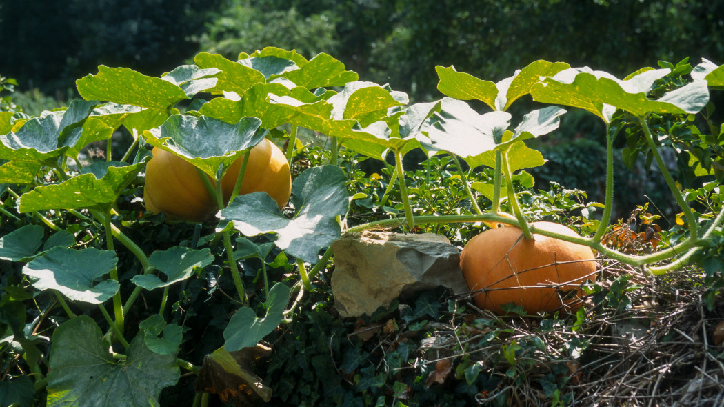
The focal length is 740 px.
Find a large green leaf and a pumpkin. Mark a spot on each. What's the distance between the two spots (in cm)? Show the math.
Large green leaf: at (618, 92), depth ≈ 132.5 cm
Pumpkin: at (192, 193), depth ≈ 178.3 cm
Offset across the image ≈ 87.9 cm
Depth offset = 178.3 - 132.5 = 45.8 cm
Straight-line distance = √(offset across the image² + depth offset²) = √(87.9² + 45.8²) = 99.1 cm
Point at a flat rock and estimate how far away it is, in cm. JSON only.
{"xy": [391, 270], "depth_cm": 161.1}
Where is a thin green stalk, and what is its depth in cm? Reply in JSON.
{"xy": [114, 274], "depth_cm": 164.3}
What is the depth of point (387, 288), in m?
1.616
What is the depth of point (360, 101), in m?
1.627
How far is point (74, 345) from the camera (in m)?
1.527
